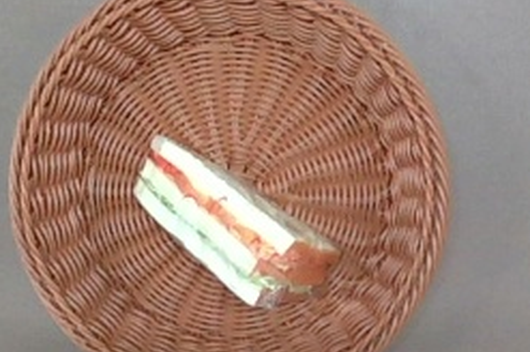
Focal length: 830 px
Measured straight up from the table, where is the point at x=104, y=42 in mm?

43 mm

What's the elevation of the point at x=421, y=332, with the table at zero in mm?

0 mm

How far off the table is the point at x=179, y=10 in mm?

40 mm

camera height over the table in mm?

613 mm

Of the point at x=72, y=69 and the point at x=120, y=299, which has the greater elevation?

the point at x=72, y=69

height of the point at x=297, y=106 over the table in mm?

15 mm

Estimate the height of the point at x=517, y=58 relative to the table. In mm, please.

0 mm

